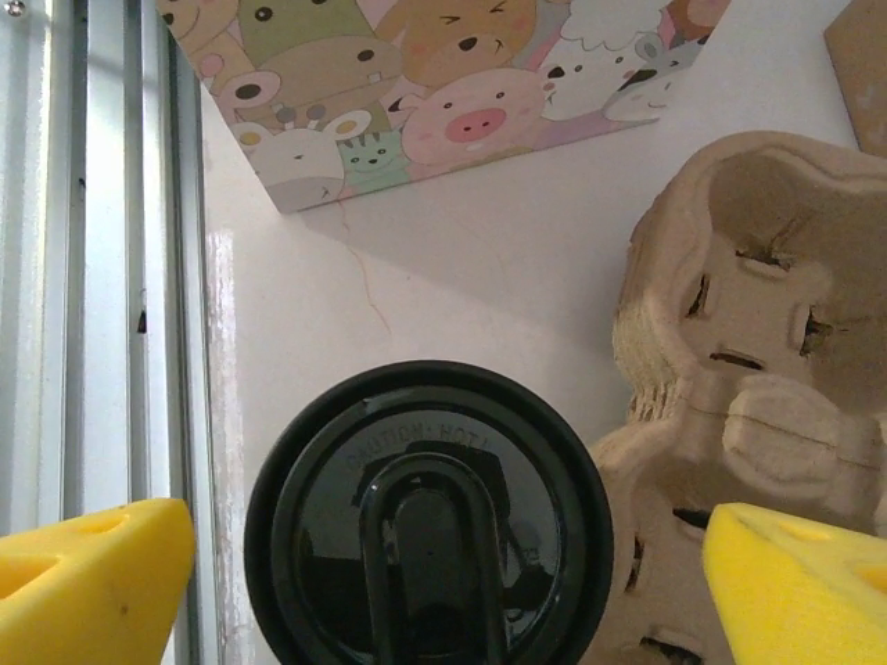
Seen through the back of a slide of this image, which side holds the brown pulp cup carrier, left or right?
left
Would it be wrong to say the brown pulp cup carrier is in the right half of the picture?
no
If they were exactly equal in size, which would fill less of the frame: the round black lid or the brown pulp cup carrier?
the brown pulp cup carrier
